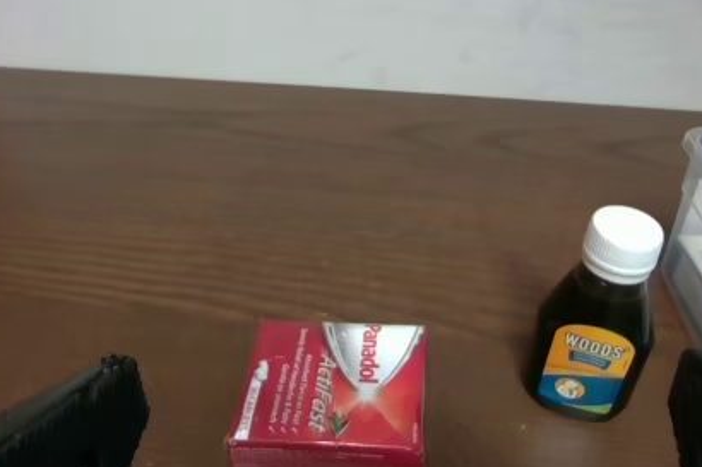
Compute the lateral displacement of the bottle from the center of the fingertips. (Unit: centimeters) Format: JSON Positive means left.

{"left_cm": -9.0}

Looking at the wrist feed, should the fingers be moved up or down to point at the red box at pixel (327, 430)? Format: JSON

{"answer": "down"}

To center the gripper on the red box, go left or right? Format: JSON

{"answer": "left"}

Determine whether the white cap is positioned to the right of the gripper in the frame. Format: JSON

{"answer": true}

